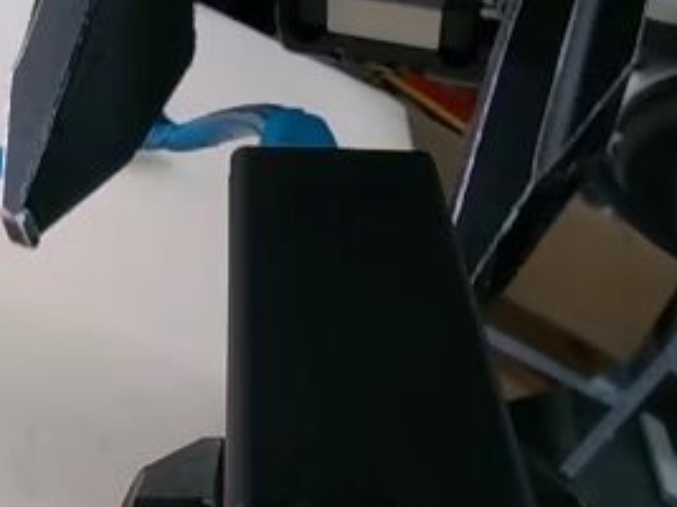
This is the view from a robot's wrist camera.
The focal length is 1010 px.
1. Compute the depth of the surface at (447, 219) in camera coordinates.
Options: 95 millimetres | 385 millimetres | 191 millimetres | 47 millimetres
95 millimetres
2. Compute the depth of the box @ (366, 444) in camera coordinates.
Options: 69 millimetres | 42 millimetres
69 millimetres
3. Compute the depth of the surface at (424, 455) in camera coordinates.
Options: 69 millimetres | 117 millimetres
69 millimetres
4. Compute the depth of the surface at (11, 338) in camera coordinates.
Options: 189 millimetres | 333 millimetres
333 millimetres
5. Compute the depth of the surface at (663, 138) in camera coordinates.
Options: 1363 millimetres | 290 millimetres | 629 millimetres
290 millimetres
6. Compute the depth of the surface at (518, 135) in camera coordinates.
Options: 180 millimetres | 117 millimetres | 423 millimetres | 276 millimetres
117 millimetres
